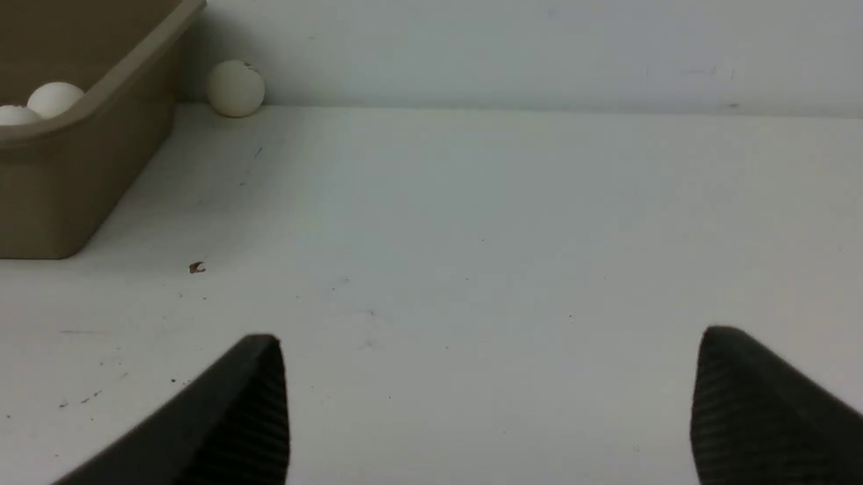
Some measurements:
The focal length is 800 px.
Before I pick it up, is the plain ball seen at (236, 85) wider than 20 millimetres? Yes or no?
yes

